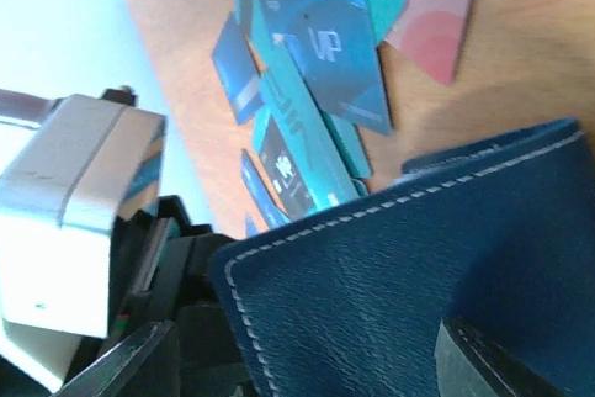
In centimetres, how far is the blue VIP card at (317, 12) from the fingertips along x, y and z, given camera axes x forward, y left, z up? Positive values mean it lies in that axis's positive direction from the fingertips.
(7.9, -0.4, 9.2)
